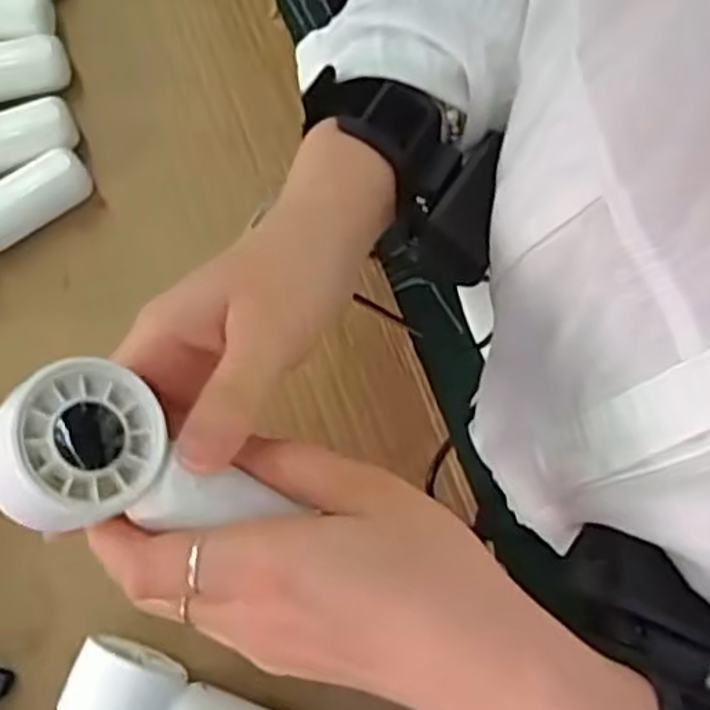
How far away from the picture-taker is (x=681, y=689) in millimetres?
260

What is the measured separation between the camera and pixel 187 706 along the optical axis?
1.170ft

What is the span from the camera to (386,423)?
411 mm

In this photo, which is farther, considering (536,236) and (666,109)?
(536,236)

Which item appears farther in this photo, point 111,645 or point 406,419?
point 406,419

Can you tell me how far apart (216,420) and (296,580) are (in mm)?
53

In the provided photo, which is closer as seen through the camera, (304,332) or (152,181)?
(304,332)

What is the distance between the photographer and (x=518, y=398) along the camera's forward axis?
32.7 cm

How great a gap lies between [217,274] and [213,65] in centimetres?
22.0

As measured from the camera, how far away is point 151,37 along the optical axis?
0.46 m

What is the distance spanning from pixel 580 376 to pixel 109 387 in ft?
0.53

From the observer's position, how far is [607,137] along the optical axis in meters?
0.26

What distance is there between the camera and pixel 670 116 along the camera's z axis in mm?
239

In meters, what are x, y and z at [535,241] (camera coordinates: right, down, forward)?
(0.064, -0.041, 0.293)

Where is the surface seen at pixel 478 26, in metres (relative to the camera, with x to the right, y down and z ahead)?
(0.051, -0.135, 0.332)

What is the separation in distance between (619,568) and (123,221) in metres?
0.29

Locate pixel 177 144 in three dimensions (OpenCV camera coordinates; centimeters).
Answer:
(-9.6, -11.5, 43.9)

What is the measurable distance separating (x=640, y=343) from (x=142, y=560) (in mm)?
170

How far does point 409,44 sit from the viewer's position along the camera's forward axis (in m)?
0.32

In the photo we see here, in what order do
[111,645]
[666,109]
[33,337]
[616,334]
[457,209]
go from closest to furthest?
1. [666,109]
2. [616,334]
3. [457,209]
4. [111,645]
5. [33,337]

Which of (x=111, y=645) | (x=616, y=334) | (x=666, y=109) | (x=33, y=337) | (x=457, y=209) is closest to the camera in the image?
(x=666, y=109)

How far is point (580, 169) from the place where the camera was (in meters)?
0.27

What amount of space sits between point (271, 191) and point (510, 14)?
6.24 inches
